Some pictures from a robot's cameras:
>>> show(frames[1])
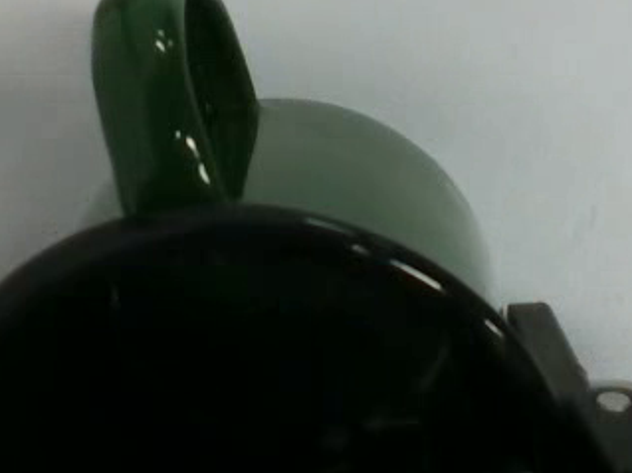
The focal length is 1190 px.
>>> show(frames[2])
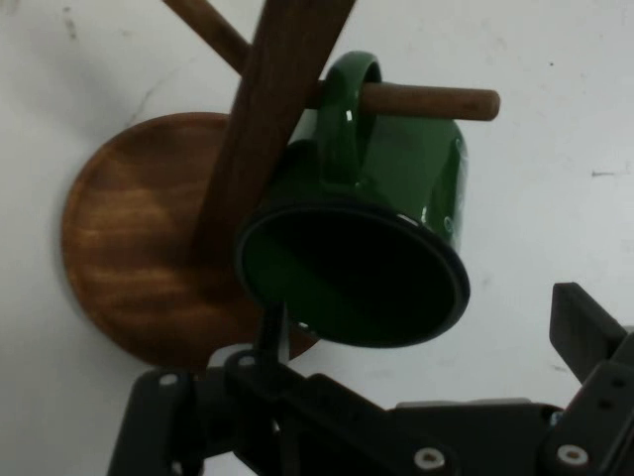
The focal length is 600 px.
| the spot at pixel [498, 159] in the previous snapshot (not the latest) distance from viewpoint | 263 mm |
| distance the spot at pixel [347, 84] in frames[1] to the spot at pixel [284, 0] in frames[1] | 23 mm |
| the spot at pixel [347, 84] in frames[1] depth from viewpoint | 263 mm |
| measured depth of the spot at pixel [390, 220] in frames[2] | 199 mm |
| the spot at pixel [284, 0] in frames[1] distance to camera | 263 mm |
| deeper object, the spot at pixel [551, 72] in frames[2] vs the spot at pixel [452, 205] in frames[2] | the spot at pixel [551, 72] in frames[2] |
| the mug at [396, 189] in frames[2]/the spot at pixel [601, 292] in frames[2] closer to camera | the mug at [396, 189] in frames[2] |
